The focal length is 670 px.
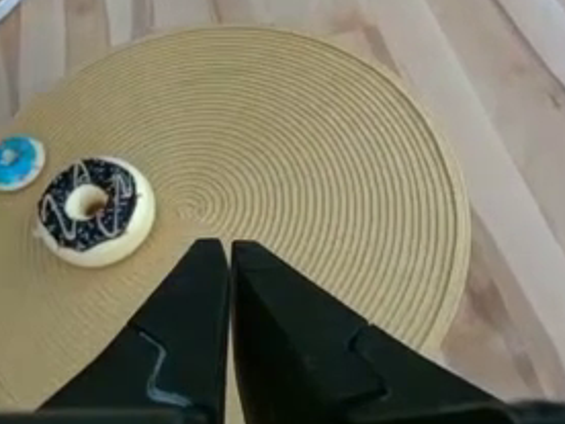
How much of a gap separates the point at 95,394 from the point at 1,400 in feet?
1.306

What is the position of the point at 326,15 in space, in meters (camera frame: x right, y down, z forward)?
(0.035, -0.163, 0.554)

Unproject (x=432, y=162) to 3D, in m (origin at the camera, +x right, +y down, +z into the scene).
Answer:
(0.099, -0.034, 0.468)

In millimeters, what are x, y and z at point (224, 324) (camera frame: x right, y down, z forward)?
(-7, 13, 79)

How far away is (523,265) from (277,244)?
14.8 cm

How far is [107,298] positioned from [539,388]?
0.854ft

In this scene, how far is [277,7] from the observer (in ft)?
1.860

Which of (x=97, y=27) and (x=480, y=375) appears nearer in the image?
(x=480, y=375)

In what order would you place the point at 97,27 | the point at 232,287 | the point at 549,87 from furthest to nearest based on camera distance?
the point at 97,27 > the point at 549,87 > the point at 232,287

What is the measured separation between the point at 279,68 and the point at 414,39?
0.106m

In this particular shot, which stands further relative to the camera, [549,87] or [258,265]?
[549,87]

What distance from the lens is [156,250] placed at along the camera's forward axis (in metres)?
0.454

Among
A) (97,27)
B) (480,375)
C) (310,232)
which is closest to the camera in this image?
(480,375)

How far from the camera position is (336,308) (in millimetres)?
84

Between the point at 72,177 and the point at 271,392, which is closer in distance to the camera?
the point at 271,392

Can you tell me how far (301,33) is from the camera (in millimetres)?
543

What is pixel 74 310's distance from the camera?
0.436 m

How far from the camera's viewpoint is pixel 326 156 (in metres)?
0.478

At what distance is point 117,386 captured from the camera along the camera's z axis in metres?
0.062

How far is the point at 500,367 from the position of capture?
399mm

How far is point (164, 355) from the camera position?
0.068 metres

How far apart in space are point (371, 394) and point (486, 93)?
463 millimetres
